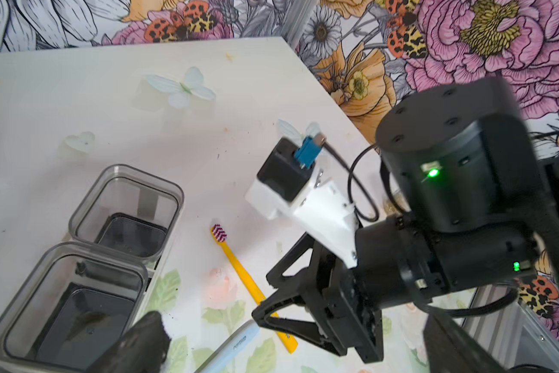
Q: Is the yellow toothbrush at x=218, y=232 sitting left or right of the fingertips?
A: To center on the yellow toothbrush at x=218, y=232, the arm must translate left.
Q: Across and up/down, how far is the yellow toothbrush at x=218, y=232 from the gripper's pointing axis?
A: To center the yellow toothbrush at x=218, y=232 on the tool axis, the gripper moves 10.6 centimetres left and 16.4 centimetres down.
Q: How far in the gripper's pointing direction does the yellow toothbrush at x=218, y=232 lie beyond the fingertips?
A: Measured along the approach axis, the fingertips are short of the yellow toothbrush at x=218, y=232 by 24.7 centimetres.
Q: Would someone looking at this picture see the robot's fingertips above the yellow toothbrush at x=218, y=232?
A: No.
